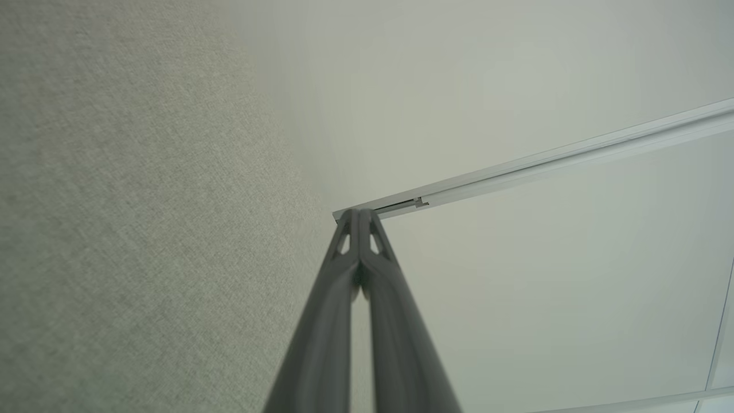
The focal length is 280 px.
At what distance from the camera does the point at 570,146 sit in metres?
0.645

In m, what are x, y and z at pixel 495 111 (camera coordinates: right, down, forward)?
(0.295, -0.199, 0.636)

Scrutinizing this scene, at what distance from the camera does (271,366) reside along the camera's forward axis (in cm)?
22.4

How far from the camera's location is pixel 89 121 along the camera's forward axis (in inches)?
5.77

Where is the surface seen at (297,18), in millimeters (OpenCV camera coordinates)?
(-149, -394, 603)

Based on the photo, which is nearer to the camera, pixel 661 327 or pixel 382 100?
pixel 382 100

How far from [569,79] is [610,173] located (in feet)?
0.839

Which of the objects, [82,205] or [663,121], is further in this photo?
[663,121]

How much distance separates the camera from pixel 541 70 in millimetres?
587

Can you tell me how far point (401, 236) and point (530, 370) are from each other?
61.5 cm

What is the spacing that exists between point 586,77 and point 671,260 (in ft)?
1.660

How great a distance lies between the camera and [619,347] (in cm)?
78.7

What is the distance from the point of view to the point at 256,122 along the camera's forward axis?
12.08 inches

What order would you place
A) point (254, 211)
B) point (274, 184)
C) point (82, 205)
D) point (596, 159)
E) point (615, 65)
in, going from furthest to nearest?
1. point (596, 159)
2. point (615, 65)
3. point (274, 184)
4. point (254, 211)
5. point (82, 205)

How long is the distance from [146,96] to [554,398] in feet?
4.358

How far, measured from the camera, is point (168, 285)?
16.5cm

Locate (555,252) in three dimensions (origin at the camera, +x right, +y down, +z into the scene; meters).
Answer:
(0.521, 0.148, 0.761)

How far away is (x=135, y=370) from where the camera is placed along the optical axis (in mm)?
137

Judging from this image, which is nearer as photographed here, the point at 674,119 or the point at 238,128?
the point at 238,128

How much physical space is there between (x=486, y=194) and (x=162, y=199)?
0.705 metres

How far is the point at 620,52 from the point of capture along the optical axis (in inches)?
21.71

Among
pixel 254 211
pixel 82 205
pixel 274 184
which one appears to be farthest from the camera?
pixel 274 184

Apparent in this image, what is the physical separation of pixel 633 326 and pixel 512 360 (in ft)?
1.149
